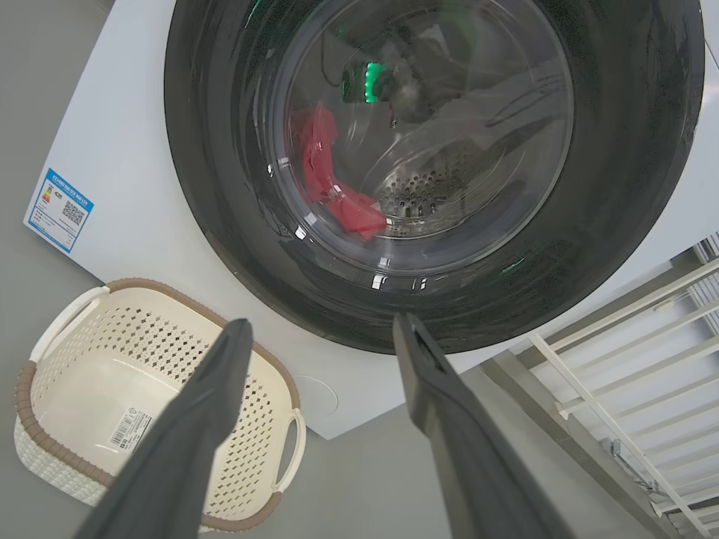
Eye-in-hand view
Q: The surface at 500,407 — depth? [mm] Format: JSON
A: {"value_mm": 1368}
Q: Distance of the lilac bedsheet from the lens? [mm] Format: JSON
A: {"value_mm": null}
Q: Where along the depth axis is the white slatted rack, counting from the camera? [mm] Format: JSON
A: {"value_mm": 1481}
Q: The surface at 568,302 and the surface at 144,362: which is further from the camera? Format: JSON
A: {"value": "surface at 144,362"}
